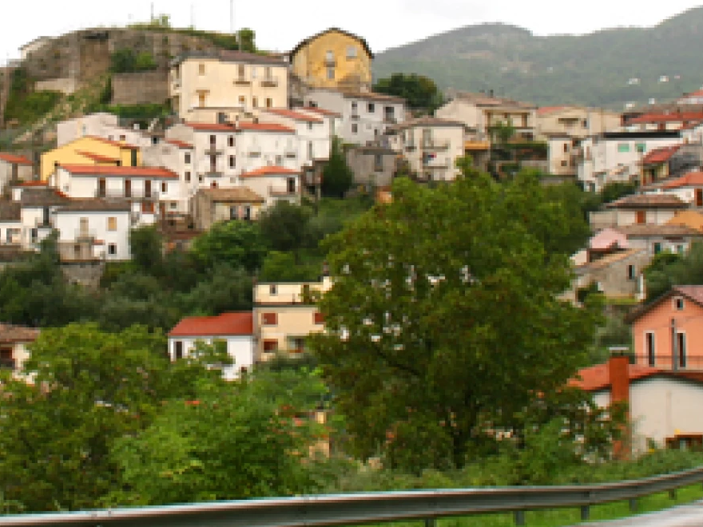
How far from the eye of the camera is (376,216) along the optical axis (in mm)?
29228

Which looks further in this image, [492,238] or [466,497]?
[492,238]

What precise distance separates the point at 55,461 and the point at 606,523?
55.8ft

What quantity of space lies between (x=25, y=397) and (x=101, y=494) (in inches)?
222

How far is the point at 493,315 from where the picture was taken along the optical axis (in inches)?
1077

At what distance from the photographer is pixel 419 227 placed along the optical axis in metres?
29.1

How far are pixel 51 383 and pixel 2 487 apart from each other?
17.0ft

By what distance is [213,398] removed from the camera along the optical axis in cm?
1622

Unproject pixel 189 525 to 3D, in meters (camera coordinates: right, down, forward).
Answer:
(-1.48, 2.40, 11.39)

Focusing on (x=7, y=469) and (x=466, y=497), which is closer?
(x=466, y=497)

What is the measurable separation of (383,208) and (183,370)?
11.9 meters

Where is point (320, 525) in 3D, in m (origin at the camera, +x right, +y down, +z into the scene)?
(-0.33, 2.81, 13.35)

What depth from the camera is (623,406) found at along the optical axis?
1181 inches

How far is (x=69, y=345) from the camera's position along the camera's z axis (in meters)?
36.8

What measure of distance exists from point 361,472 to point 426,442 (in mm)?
6376

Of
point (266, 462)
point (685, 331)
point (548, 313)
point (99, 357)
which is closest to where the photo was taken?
point (266, 462)

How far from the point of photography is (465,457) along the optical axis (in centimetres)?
2827

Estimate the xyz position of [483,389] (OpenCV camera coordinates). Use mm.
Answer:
(2982, 2843, 28215)

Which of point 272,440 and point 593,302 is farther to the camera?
point 593,302

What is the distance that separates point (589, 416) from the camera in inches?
1148

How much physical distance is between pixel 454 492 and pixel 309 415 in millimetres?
2206

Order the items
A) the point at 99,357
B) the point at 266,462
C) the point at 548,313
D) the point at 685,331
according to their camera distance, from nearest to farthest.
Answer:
the point at 266,462 < the point at 548,313 < the point at 99,357 < the point at 685,331

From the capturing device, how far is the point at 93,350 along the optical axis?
36623 millimetres
